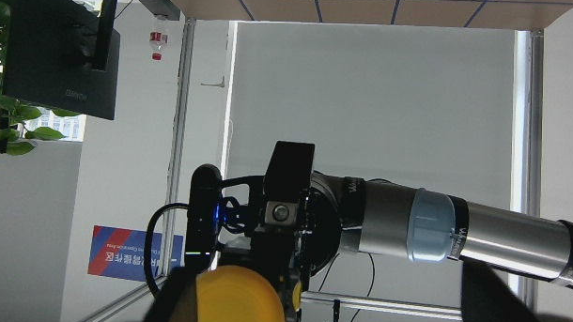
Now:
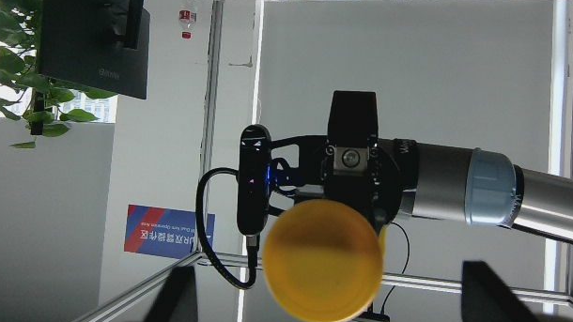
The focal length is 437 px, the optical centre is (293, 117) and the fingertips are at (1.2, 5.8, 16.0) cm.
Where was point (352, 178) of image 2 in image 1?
[278, 234]
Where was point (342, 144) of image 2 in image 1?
[275, 197]
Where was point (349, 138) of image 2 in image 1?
[284, 190]
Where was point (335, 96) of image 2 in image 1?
[276, 147]
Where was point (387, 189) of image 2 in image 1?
[325, 232]
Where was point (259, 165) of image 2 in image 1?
[208, 205]
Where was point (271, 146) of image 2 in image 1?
[221, 185]
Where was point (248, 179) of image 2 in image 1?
[197, 218]
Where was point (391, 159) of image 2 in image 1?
[331, 203]
